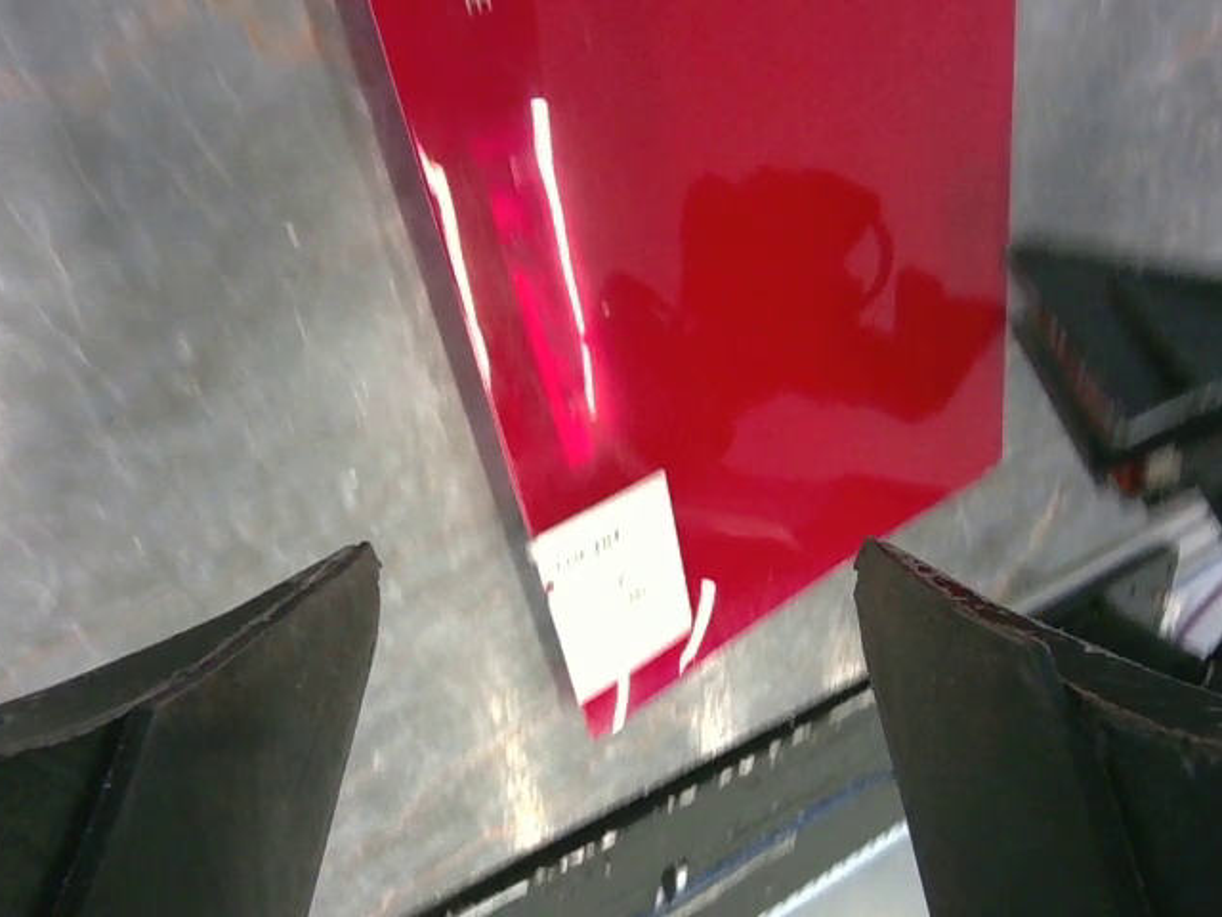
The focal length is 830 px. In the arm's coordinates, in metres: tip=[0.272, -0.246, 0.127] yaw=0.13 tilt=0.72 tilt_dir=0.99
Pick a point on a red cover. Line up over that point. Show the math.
Red cover: pixel (713, 163)
Spot straight below the gripper: (419, 403)
Offset right in the image ≈ 0.098 m
Offset up in the image ≈ 0.067 m
Image right, in the arm's axes = (cos(yaw), sin(yaw)) = (cos(0.13), sin(0.13)) = (0.992, 0.130)
Image up, in the arm's axes = (-sin(yaw), cos(yaw)) = (-0.130, 0.992)
Move = offset right × image right + offset up × image up = 0.098 × (0.992, 0.130) + 0.067 × (-0.130, 0.992) = (0.089, 0.079) m
Target = tip + move = (0.272, -0.246) + (0.089, 0.079) = (0.361, -0.167) m
Length of the move = √(0.089² + 0.079²) = 0.119 m
Lined up before the move (within 0.02 m)? 0.119 ≥ 0.02, so no
